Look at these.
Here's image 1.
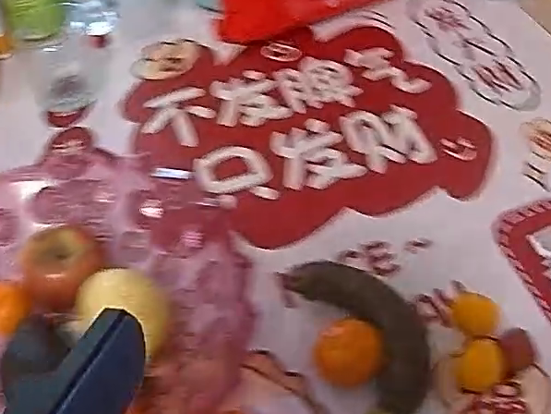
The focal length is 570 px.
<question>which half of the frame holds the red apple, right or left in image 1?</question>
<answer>Left.</answer>
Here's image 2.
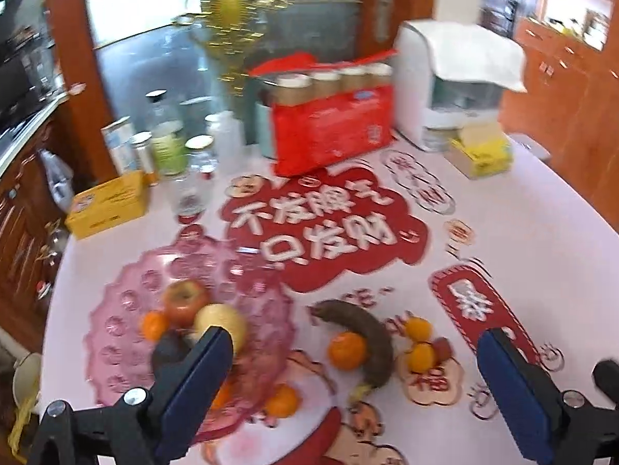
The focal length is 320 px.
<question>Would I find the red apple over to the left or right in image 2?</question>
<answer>Left.</answer>
